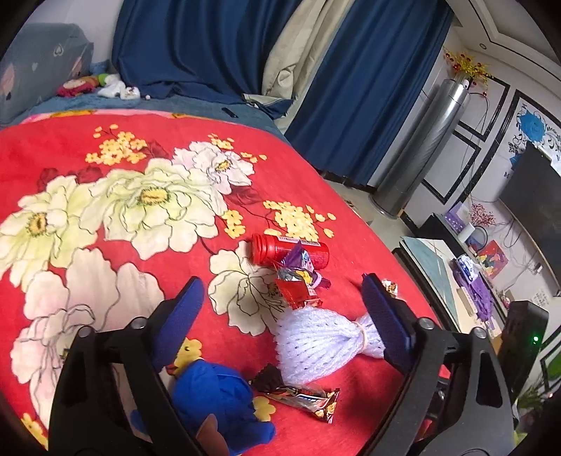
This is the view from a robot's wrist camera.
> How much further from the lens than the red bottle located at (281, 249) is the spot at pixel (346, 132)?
160.3cm.
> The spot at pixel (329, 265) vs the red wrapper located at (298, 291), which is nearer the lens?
The red wrapper located at (298, 291).
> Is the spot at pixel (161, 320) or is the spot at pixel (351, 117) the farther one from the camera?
The spot at pixel (351, 117).
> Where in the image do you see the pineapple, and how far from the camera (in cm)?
No pineapple in this image.
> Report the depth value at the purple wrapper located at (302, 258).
19.7cm.
